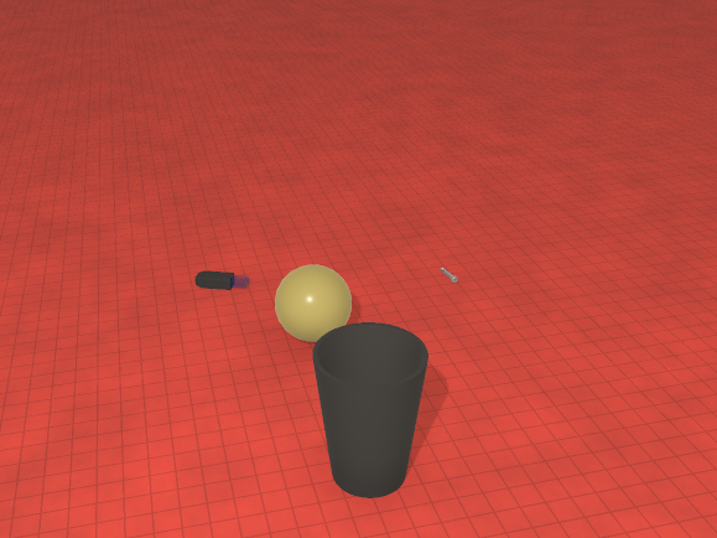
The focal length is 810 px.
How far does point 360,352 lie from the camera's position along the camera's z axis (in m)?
0.554

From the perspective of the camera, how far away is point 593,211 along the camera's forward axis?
3.107ft

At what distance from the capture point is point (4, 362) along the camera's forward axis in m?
0.675

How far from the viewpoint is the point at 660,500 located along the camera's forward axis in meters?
0.545

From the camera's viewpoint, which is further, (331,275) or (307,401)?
(331,275)

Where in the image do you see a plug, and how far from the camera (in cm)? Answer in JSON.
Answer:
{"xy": [221, 280], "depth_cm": 78.1}

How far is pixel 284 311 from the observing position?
676mm

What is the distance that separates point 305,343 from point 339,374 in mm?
155

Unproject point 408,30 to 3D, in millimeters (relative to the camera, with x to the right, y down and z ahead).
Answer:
(108, -524, 1792)

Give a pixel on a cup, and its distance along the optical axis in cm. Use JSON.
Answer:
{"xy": [369, 413], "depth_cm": 49.7}

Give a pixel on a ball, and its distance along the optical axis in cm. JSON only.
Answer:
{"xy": [312, 301], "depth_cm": 66.6}

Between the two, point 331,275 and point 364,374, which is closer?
point 364,374

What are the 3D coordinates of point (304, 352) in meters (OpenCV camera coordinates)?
(-0.047, 0.072, 0.692)

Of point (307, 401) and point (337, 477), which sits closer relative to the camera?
point (337, 477)

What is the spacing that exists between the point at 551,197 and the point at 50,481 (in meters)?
0.661

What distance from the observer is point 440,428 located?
1.988 ft

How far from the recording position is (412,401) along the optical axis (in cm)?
50.8

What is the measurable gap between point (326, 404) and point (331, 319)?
0.545 ft

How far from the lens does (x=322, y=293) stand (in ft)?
2.194

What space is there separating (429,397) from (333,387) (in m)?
0.162
